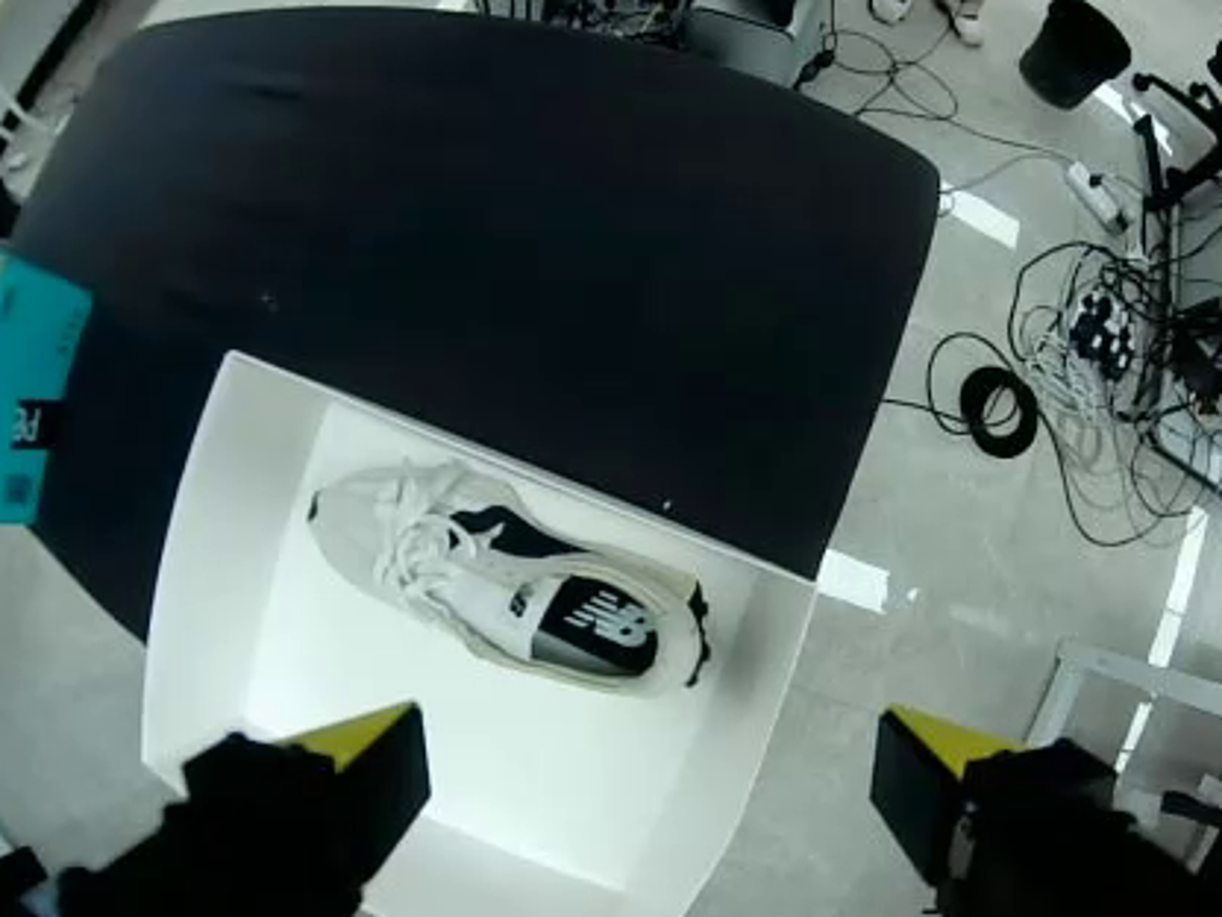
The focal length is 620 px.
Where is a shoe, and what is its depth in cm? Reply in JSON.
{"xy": [439, 542], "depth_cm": 37.3}
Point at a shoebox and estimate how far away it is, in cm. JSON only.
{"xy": [577, 824], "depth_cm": 44.2}
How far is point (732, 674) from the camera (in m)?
0.409
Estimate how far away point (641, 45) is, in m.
0.457
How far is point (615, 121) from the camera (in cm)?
45.5
